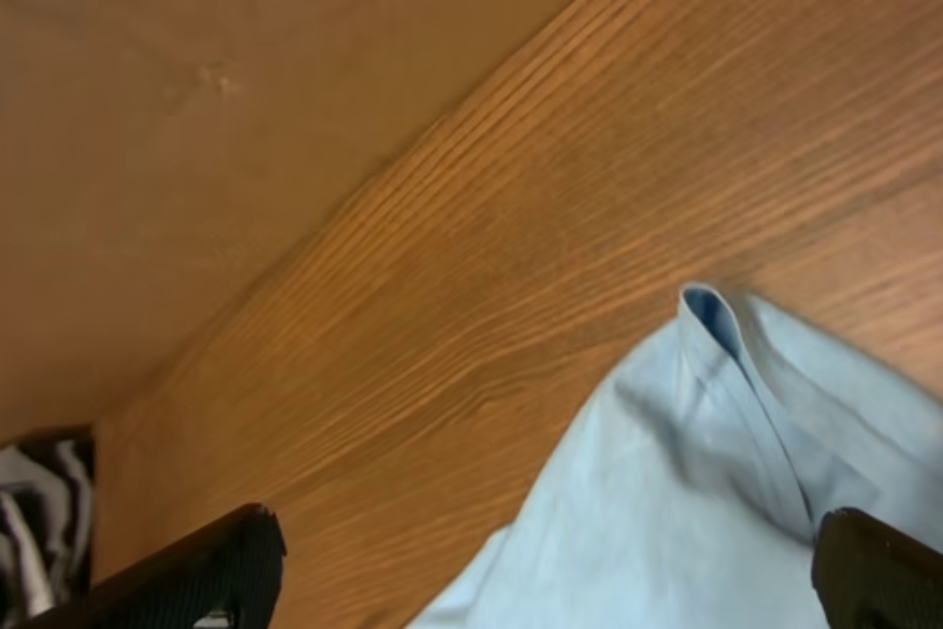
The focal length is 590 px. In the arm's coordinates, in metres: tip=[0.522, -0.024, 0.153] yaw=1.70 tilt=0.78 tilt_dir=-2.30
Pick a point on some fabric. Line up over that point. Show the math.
Fabric: pixel (746, 431)
Where the gripper would land: (772, 458)
Offset right in the image ≈ -0.009 m
Offset up in the image ≈ 0.010 m
Image right, in the arm's axes = (cos(yaw), sin(yaw)) = (cos(1.70), sin(1.70)) = (-0.129, 0.992)
Image up, in the arm's axes = (-sin(yaw), cos(yaw)) = (-0.992, -0.129)
Move = offset right * image right + offset up * image up = -0.009 * (-0.129, 0.992) + 0.010 * (-0.992, -0.129) = (-0.009, -0.010) m
New position = tip + move = (0.522, -0.024) + (-0.009, -0.010) = (0.513, -0.034) m
Length of the move = sqrt((-0.009)^2 + (-0.010)^2) = 0.013 m
Lined up to begin with (within 0.02 m)? 0.013 < 0.02, so yes
